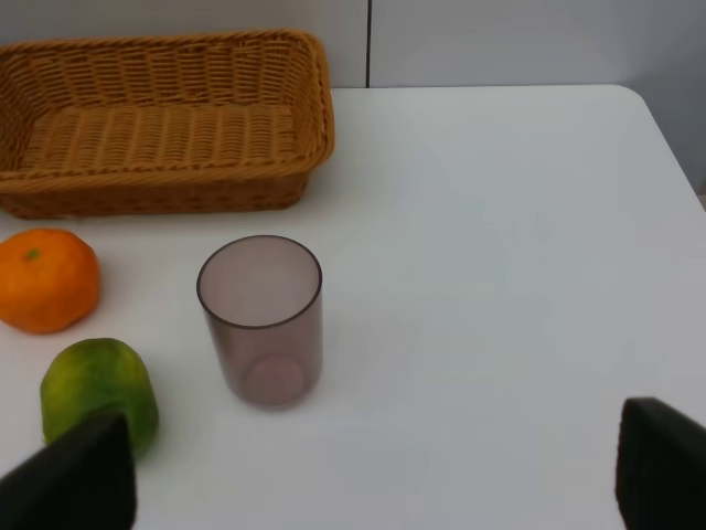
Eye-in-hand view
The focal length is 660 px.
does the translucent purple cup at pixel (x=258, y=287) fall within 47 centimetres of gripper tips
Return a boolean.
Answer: True
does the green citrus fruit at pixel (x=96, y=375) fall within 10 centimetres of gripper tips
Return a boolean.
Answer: False
